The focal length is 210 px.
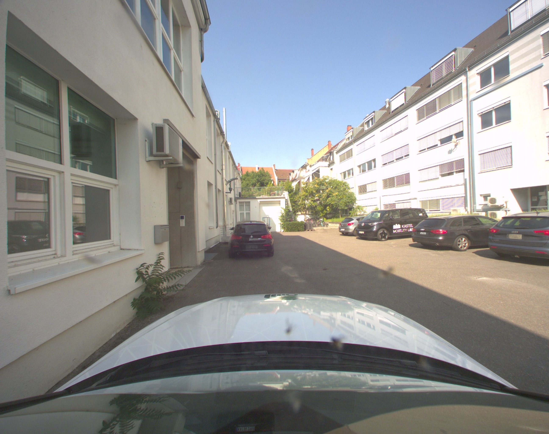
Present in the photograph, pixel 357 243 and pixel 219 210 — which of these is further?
pixel 219 210

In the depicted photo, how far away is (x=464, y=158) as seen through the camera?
1680 cm

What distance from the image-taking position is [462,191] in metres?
16.9

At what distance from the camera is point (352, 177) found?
3243 centimetres

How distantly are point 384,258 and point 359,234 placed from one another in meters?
6.23

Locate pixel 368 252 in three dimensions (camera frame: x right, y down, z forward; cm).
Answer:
(374, 148, 849)

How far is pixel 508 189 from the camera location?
14107mm

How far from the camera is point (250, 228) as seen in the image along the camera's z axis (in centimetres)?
812

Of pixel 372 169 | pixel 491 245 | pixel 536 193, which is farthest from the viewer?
pixel 372 169

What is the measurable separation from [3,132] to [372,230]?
1313 centimetres

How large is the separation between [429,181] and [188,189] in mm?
22210

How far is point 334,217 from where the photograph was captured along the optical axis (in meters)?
31.8

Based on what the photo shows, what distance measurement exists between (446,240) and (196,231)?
944 cm

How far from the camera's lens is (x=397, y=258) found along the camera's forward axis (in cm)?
707

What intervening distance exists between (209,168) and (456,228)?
11511mm

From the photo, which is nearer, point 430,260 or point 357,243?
point 430,260

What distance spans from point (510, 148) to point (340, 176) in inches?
901

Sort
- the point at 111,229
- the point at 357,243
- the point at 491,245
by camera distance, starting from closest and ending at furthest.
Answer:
the point at 111,229
the point at 491,245
the point at 357,243

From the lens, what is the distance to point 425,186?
66.8 feet

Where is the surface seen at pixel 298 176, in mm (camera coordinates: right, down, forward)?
(5097, -9912, 52268)

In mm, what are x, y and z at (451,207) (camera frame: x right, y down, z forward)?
(14708, -663, 17402)

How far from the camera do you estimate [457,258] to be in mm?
6921

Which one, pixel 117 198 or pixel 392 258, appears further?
pixel 392 258
